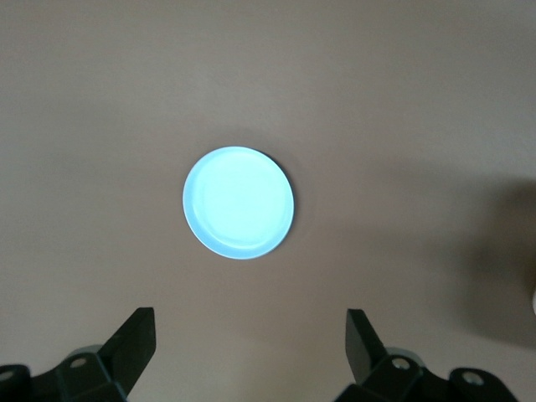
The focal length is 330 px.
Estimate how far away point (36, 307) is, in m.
0.680
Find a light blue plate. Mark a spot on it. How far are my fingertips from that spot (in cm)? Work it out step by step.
Where the fingertips would meet: pixel (250, 327), depth ≈ 16.4 cm
Light blue plate: pixel (237, 196), depth ≈ 53.8 cm
Forward = object depth - fingertip depth = 53.8 - 16.4 = 37.4 cm
Right of the fingertips ≈ -4.5 cm
Down from the fingertips ≈ -7.6 cm
Total distance = √(forward² + right² + down²) = √(37.4² + (-4.5)² + (-7.6)²) = 38.4 cm
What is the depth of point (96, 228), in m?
0.610
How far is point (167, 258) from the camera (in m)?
0.594
